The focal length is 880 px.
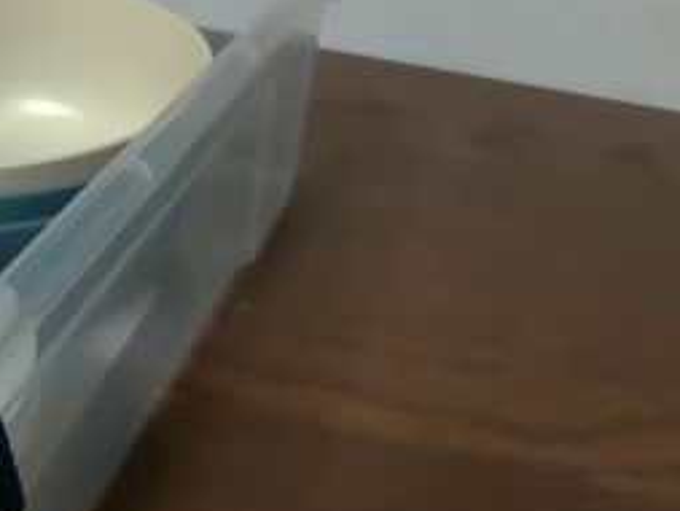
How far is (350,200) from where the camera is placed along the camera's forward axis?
1.511 ft

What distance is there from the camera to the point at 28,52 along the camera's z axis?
405 millimetres

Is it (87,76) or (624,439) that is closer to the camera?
(624,439)

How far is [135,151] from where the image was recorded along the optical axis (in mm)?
219

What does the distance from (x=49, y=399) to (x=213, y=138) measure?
0.08m

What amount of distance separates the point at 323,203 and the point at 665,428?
202mm

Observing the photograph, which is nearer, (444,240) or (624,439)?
(624,439)

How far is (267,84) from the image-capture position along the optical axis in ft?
1.04

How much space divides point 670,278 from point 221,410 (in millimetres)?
231

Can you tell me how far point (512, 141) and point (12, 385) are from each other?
0.40 meters

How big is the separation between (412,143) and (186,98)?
287mm

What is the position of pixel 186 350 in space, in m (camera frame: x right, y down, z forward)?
(-0.059, 0.037, 0.358)

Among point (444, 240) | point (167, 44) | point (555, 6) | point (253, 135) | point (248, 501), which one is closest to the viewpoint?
point (248, 501)

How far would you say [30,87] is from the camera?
0.41m

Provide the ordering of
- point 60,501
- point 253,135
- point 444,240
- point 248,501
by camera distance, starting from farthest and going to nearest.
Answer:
point 444,240 > point 253,135 > point 248,501 > point 60,501

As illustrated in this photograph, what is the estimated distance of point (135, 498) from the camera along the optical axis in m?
0.30

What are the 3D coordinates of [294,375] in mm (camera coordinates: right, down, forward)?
(-17, 46, 352)

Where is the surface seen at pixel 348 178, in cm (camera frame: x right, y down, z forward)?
(0.6, -4.3, 47.8)

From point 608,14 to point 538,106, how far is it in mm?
79

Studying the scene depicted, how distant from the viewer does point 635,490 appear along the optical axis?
1.039 feet

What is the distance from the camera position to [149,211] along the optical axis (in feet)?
0.74

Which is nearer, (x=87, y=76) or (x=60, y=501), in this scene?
(x=60, y=501)

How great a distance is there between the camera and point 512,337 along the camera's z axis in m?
0.38
